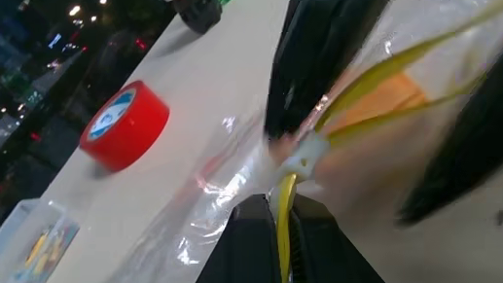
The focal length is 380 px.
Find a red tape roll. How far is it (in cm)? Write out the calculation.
Position in the image: (130, 123)
Edges: (94, 159), (156, 97)
Size in the image = √((156 - 94)² + (159 - 97)²) = 88 px
True size ≈ 10.1 cm
Distance = focal length · true size / size in the image = 380 · 10.1 / 88 = 43.6 cm
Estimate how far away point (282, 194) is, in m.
0.086
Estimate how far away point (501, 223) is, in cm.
14.1
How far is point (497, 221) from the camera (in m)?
0.142
